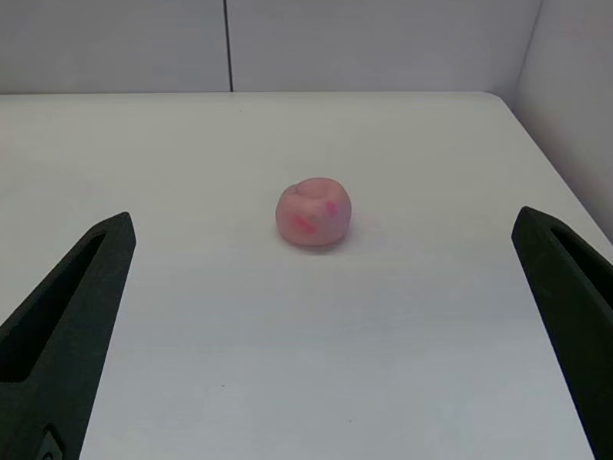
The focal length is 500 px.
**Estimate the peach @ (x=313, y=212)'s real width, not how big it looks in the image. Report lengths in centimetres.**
6

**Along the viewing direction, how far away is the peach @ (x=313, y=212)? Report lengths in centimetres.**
39

